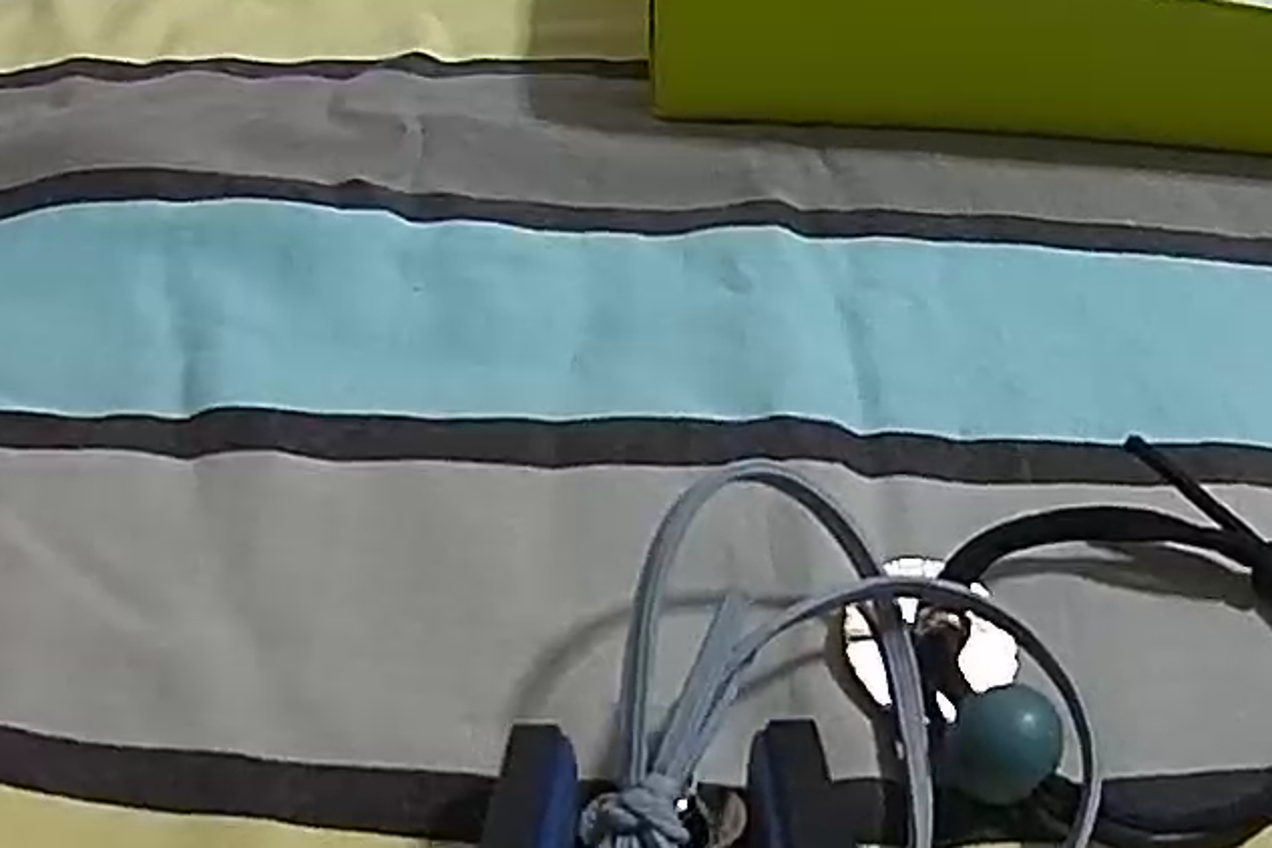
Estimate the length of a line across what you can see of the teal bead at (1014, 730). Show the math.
True span ~ 1.4 cm
Edges: (954, 791), (1048, 697)
Span in the image = sqrt((1048 - 954)**2 + (791 - 697)**2) = 133 px
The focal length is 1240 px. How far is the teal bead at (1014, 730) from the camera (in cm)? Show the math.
Depth = focal length * true span / span in the image = 1240 * 1.4 / 133 = 13.1 cm
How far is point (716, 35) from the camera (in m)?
0.20
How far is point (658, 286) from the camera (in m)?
0.18
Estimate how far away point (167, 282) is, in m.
0.18
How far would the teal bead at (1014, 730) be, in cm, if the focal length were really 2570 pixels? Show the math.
Depth = focal length * true span / span in the image = 2570 * 1.4 / 133 = 27.1 cm
